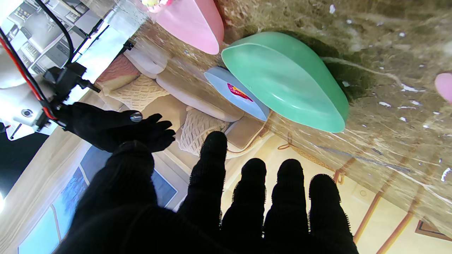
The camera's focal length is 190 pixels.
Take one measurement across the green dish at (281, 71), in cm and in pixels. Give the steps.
Real size ≈ 12.3 cm
Edge pixels: (246, 37), (343, 129)
Size in the image = √((343 − 246)² + (129 − 37)²) = 134 px
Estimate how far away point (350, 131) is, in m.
0.232
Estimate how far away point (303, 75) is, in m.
0.181
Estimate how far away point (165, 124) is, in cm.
39.1
